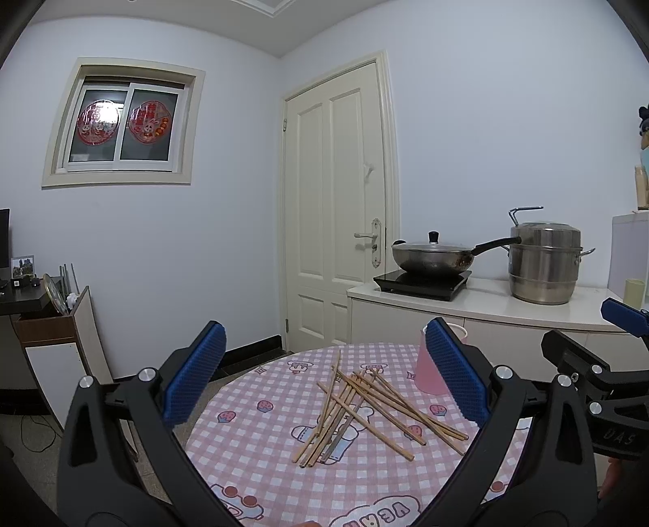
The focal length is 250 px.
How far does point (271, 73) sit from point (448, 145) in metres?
1.595

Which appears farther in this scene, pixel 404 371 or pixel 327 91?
pixel 327 91

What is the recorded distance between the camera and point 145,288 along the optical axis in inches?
46.43

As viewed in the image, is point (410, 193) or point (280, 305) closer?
point (410, 193)

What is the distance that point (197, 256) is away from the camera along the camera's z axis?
1436 mm

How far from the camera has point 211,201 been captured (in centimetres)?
148.4

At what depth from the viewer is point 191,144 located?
133.7cm

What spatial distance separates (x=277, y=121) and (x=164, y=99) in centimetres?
90.8

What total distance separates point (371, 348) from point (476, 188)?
839 mm

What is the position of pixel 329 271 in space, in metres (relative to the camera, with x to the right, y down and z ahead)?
(0.016, 0.132, 1.544)

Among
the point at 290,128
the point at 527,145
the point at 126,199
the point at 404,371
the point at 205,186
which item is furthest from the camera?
the point at 290,128

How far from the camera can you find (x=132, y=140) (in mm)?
1100

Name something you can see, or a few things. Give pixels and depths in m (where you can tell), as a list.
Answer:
- window (122, 126)
- round bench (260, 454): 0.229 m
- cream door (337, 203): 1.462 m

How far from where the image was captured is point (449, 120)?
97.0cm

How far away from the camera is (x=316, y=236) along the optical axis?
62.86 inches

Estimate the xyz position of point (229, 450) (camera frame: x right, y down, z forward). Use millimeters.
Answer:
(-125, 257, 226)

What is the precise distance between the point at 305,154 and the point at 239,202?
1.832 ft

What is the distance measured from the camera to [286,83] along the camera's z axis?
1710 millimetres
